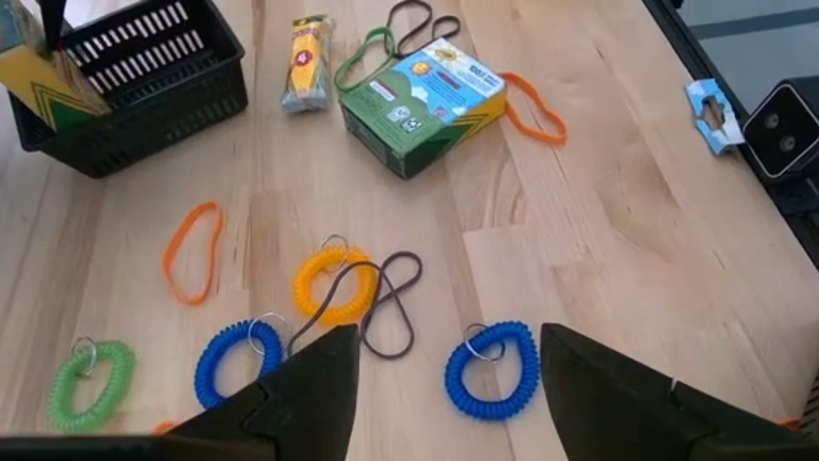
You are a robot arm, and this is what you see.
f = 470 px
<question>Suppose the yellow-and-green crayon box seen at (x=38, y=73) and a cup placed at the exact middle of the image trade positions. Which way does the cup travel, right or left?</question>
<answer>left</answer>
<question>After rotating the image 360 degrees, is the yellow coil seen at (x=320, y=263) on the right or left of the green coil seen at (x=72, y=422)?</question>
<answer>right</answer>
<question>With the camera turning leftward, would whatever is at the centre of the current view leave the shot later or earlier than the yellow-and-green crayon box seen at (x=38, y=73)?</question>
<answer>earlier</answer>
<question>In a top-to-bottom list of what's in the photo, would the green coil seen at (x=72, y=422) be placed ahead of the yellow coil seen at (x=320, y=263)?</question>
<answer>no</answer>
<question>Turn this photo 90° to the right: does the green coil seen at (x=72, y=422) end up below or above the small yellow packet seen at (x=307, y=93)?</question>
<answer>above</answer>
